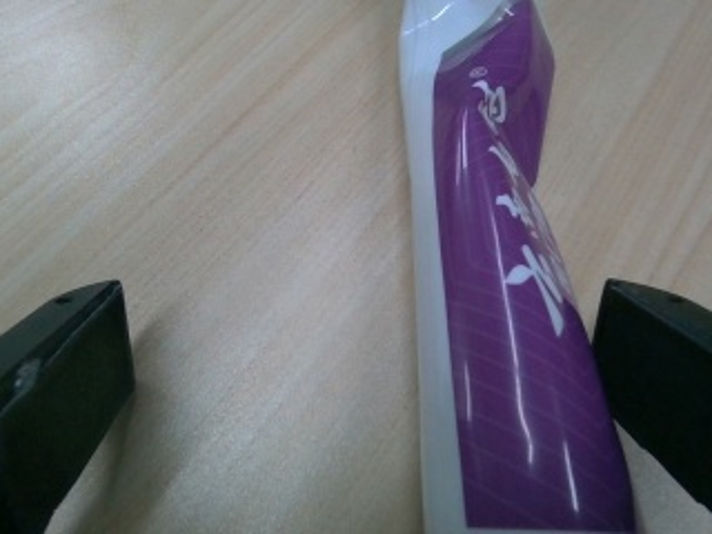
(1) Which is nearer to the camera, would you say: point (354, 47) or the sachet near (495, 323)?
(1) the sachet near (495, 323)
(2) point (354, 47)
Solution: (1) the sachet near (495, 323)
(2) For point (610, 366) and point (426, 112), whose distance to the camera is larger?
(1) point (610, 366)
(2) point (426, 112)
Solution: (2) point (426, 112)
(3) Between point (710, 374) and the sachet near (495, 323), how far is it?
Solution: 1.1 inches.
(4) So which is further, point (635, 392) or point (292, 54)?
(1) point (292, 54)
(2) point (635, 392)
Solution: (1) point (292, 54)
